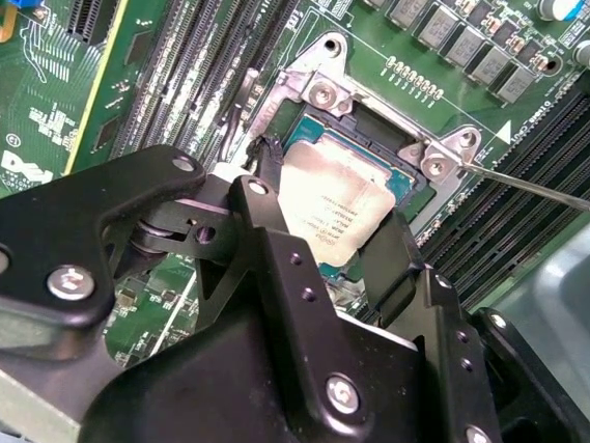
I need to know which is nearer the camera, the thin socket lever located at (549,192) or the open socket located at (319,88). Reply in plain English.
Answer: That would be the thin socket lever.
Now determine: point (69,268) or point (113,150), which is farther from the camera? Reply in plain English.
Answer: Point (113,150) lies farther out.
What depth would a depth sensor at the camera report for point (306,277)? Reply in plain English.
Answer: Depth: 8.5 centimeters.
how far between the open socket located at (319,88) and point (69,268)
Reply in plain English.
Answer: Just about 9.3 centimeters.
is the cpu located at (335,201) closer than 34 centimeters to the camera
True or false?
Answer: True
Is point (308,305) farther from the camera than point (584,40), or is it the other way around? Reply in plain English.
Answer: Probably point (584,40).
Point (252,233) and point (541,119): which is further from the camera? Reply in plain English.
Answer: Point (541,119) is the farther one.
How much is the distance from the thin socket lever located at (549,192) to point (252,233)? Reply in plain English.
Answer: Approximately 8.1 centimeters.
